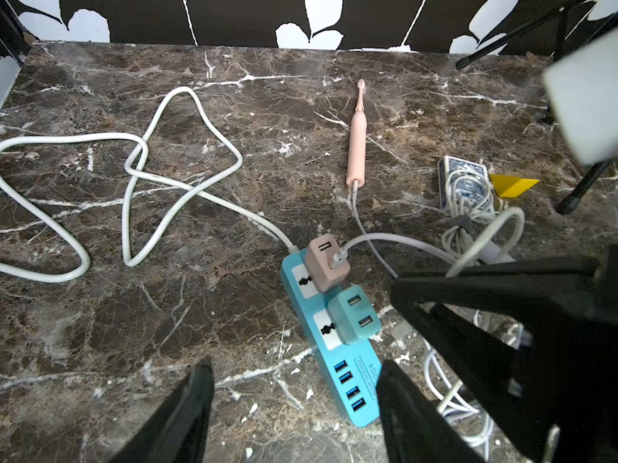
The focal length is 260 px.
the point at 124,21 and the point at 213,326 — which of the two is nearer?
the point at 213,326

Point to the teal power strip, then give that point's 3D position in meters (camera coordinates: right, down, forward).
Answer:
[330, 361], at (0.019, 0.113, 0.246)

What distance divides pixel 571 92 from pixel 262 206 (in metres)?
0.294

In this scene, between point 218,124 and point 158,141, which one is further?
point 218,124

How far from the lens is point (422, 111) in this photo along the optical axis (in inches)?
18.90

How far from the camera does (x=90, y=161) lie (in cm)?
31.9

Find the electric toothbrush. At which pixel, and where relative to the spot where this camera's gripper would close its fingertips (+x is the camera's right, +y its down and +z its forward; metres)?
(355, 148), offset (0.075, -0.163, 0.290)

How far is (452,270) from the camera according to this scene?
5.62 inches

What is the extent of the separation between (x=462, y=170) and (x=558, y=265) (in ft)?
1.079

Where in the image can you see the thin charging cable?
[387, 237]

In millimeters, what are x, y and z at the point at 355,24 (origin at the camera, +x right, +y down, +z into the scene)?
(93, -391, 521)

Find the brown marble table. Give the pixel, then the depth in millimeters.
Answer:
[85,320], 246 millimeters

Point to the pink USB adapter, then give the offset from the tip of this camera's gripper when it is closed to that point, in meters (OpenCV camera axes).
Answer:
(326, 262), offset (0.022, -0.022, 0.142)

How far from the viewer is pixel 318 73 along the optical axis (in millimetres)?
479

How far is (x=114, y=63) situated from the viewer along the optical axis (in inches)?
15.85

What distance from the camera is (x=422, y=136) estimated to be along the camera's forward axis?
451 millimetres

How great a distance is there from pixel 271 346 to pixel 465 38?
0.717m

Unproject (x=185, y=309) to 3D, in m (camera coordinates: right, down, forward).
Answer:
(-0.132, 0.077, 0.269)

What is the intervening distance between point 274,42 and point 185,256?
45.3 centimetres

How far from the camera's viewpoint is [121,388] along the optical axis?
230 millimetres

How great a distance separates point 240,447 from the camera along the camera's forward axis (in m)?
0.231

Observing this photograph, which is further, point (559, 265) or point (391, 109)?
point (391, 109)
